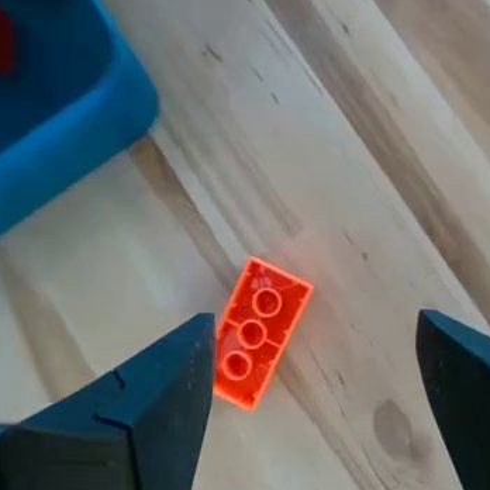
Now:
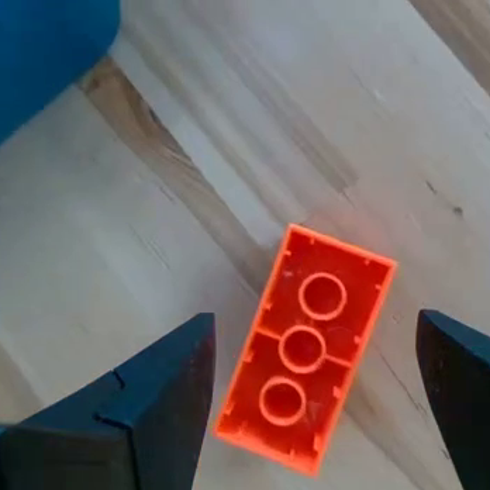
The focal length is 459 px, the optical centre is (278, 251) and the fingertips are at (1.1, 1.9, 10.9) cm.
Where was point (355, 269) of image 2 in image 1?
[288, 288]
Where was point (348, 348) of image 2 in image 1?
[279, 336]
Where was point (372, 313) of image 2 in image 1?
[295, 316]
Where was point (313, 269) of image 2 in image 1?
[262, 285]
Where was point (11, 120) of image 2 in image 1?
[82, 170]
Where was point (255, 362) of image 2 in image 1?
[223, 340]
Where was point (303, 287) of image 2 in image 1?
[256, 296]
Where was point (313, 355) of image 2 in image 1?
[258, 338]
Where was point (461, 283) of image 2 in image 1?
[362, 302]
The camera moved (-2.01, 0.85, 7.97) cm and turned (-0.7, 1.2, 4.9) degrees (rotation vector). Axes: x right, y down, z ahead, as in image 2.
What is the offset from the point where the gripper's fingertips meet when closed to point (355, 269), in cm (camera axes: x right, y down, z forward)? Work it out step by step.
In image 1: (288, 288)
Lens distortion: small
Without the rotation = (288, 288) rotated by (0.7, -1.2, -4.9) degrees = (281, 282)
Parallax in x = 281 - 355 = -74 px
Pixels from centre = 281 - 278 = 3 px
Depth = (focal length × move right - pixels from centre × move ahead) / parallax = (459 × (-2.01) - 3 × 7.97) / (-74) = (-922.59 - 23.91) / (-74) = -946.5 / (-74) = 12.8 cm
Right of the camera = (x - centre x) × depth / focal length = (355 - 278) × 12.8 / 459 = 2.1 cm
Down from the camera = (y - centre y) × depth / focal length = (269 - 251) × 12.8 / 459 = 0.5 cm
Offset = (right, down, depth) - fingertips = (2.1, 0.5, 12.8) - (1.1, 1.9, 10.9) = (1.0, -1.4, 1.9) cm
If I closed now, would that point be between the fingertips? no
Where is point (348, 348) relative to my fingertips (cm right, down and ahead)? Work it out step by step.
In image 1: (279, 336)
Lens distortion: small
Without the rotation = (279, 336) rotated by (0.7, -1.2, -4.9) degrees = (276, 330)
Parallax in x = 276 - 348 = -72 px
Pixels from centre = 276 - 278 = -2 px
Depth = (focal length × move right - pixels from centre × move ahead) / parallax = (459 × (-2.01) - (-2) × 7.97) / (-72) = (-922.59 - (-15.94)) / (-72) = -906.65 / (-72) = 12.6 cm
Right of the camera = (x - centre x) × depth / focal length = (348 - 278) × 12.6 / 459 = 1.9 cm
Down from the camera = (y - centre y) × depth / focal length = (348 - 251) × 12.6 / 459 = 2.7 cm
Offset = (right, down, depth) - fingertips = (1.9, 2.7, 12.6) - (1.1, 1.9, 10.9) = (0.8, 0.8, 1.7) cm
If I closed now, would that point be between the fingertips? maybe
